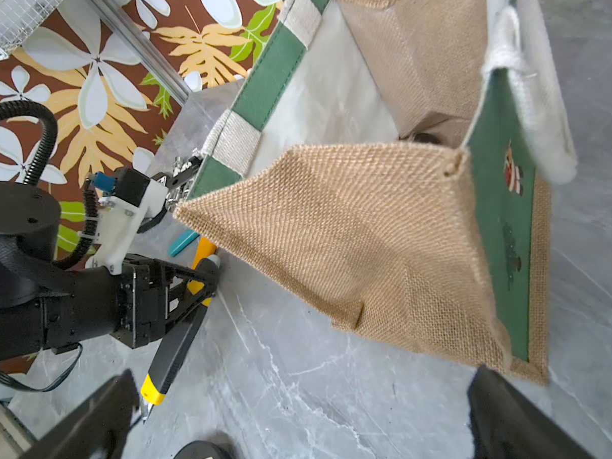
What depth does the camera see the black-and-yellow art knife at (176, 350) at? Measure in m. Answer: It's about 0.374 meters away.
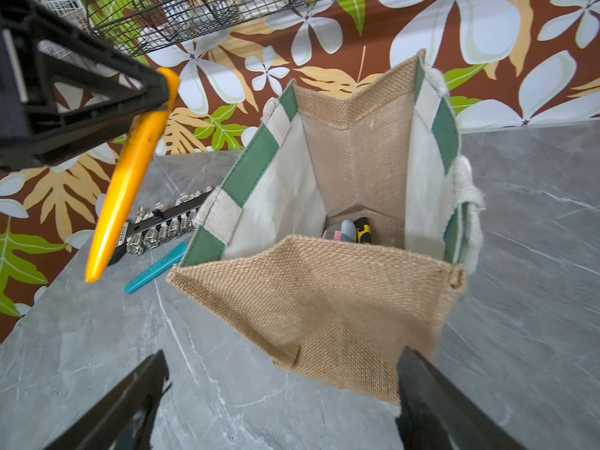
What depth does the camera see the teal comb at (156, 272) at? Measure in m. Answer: It's about 0.460 meters away.
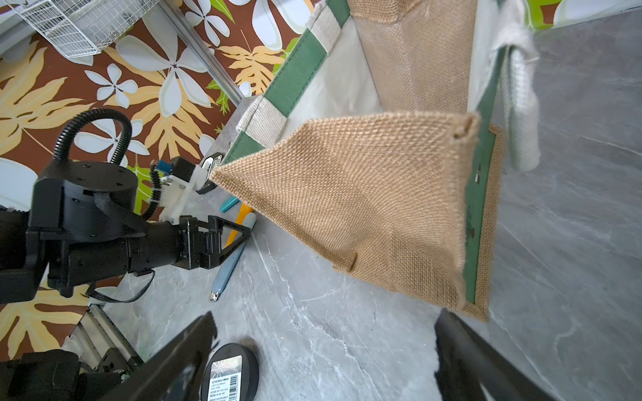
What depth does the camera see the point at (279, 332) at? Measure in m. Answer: It's about 0.324 meters away.
